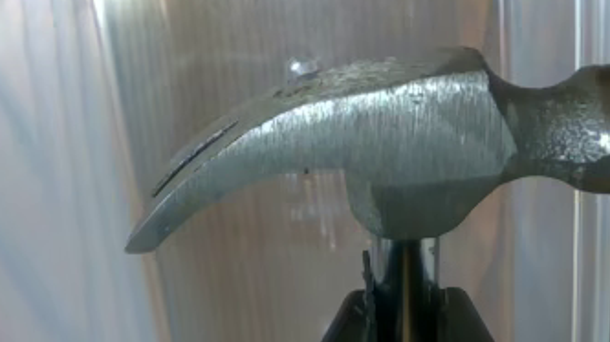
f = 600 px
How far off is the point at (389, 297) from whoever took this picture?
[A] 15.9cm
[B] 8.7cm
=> B
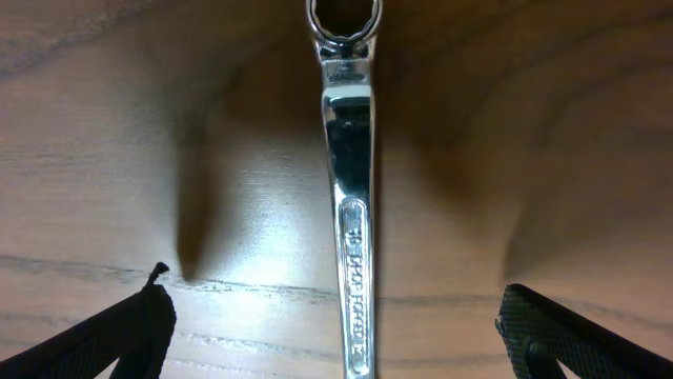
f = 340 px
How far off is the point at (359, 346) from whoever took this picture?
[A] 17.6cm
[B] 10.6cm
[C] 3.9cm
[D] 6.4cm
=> B
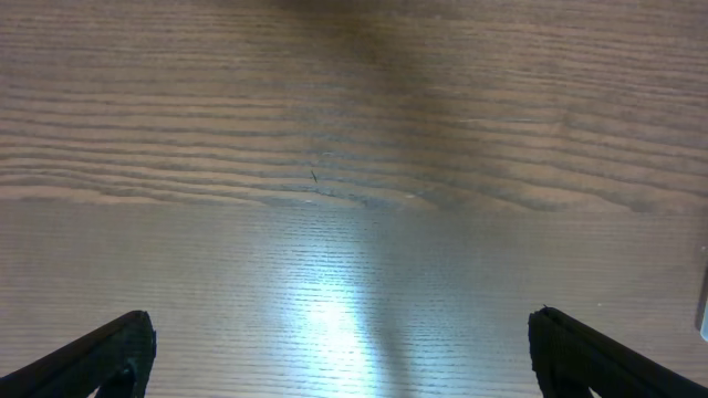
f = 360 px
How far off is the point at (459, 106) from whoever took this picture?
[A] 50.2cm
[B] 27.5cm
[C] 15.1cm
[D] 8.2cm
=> B
